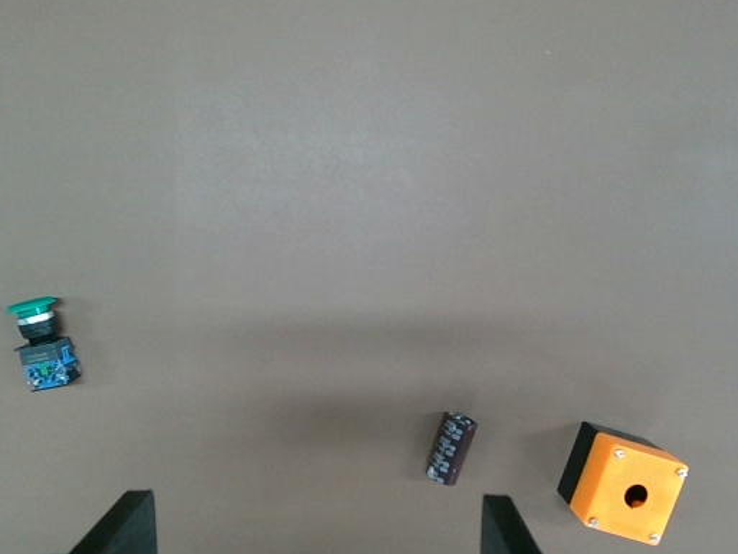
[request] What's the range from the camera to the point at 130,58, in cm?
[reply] About 48.6 centimeters.
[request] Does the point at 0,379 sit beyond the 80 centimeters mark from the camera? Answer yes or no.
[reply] no
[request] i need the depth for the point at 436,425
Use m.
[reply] That's 0.525 meters.
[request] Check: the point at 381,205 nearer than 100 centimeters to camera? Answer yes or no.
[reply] yes
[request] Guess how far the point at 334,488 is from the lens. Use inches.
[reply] Roughly 20.7 inches from the viewpoint.
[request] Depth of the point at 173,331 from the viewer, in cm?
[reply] Approximately 50.6 centimeters.
